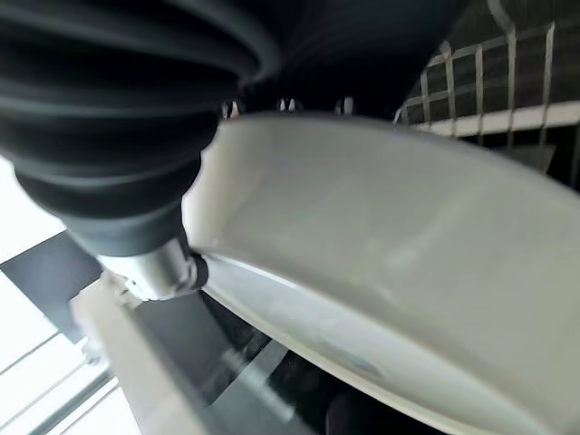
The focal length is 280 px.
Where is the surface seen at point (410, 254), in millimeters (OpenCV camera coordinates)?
(31, 5, 67)

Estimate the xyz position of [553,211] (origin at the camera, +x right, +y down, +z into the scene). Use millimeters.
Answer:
(59, -4, 61)

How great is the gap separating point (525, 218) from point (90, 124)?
91mm

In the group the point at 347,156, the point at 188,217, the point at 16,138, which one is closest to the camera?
the point at 16,138

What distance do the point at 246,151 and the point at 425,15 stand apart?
0.058 m

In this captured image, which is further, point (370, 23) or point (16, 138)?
point (370, 23)

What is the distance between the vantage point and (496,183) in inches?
2.50

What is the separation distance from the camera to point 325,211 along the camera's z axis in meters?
0.074

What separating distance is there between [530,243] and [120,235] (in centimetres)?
9.9

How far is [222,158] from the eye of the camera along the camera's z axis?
87 millimetres

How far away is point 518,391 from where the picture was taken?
62mm

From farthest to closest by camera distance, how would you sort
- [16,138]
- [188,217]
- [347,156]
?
[188,217] → [347,156] → [16,138]

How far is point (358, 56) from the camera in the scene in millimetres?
84

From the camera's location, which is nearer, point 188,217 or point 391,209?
point 391,209

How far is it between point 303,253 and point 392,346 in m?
0.047

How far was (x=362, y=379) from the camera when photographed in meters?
0.225

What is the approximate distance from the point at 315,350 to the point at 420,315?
0.193m

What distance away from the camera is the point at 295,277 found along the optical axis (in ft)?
0.243

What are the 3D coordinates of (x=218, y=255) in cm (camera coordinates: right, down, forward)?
(-1.8, 0.7, 9.0)

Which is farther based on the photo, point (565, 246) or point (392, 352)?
point (392, 352)

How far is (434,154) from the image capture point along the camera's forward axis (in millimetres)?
66

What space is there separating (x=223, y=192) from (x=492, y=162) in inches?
2.71

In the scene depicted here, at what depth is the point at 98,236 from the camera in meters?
0.079
